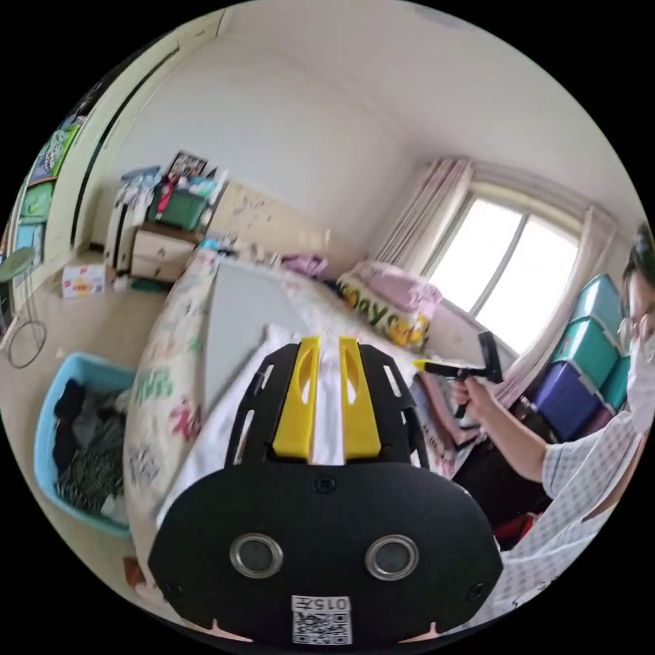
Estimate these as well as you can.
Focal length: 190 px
Checking: how far is the surface at (404, 232) from my camera right now (m)? Answer in a sentence.

From the viewpoint of this photo, the surface at (404, 232) is 2.09 m away.

Checking: how far is the surface at (303, 306) from my camera right now (m)? Answer in a sentence.

From the viewpoint of this photo, the surface at (303, 306) is 1.24 m away.

Checking: how far is the surface at (278, 223) from my camera right now (m)? Answer in a sentence.

From the viewpoint of this photo, the surface at (278, 223) is 1.86 m away.

Checking: how far is the surface at (293, 232) from my camera right now (m)? Answer in a sentence.

From the viewpoint of this photo, the surface at (293, 232) is 2.00 m away.

Checking: how far is the surface at (325, 398) from my camera right now (m)? Answer in a sentence.

From the viewpoint of this photo, the surface at (325, 398) is 0.56 m away.

Checking: how far is the surface at (183, 286) from my camera right now (m)? Answer in a sentence.

From the viewpoint of this photo, the surface at (183, 286) is 0.70 m away.

What is the depth value of the surface at (236, 319) (m)? Answer in a sentence.

The camera depth at the surface at (236, 319) is 0.68 m.

